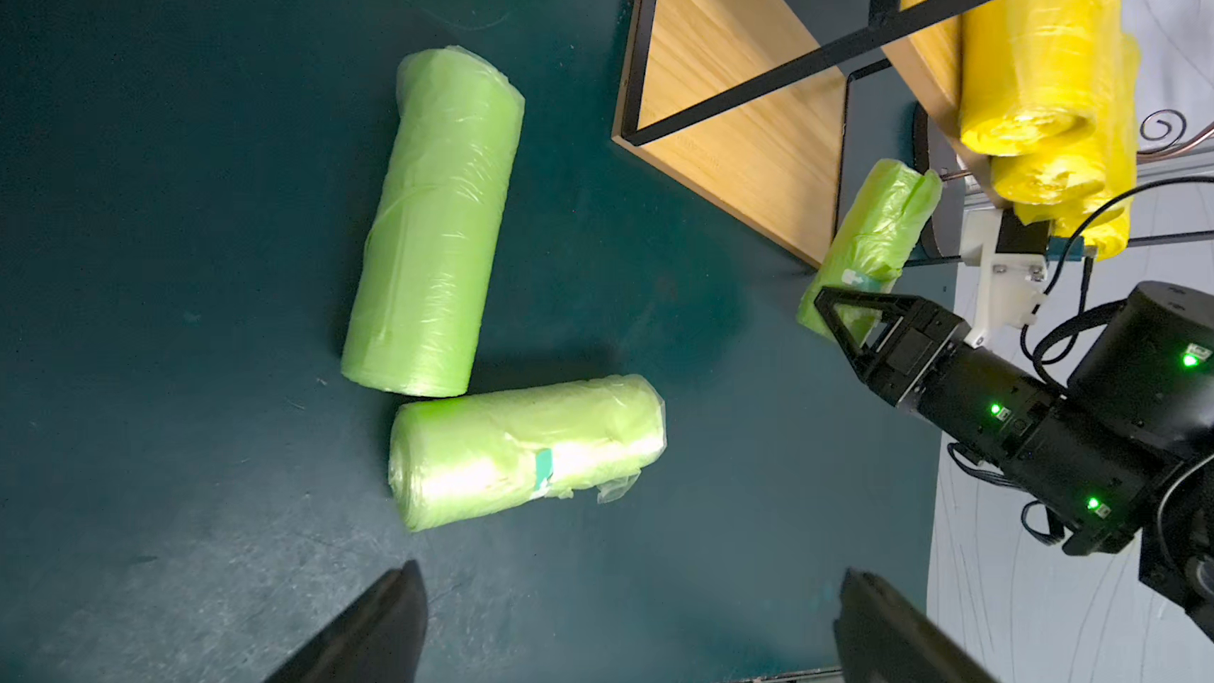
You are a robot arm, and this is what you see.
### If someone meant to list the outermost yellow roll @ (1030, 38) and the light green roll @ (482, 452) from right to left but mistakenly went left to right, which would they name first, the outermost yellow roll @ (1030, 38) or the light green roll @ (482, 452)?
the light green roll

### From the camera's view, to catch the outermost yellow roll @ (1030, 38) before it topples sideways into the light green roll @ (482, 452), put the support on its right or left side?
left

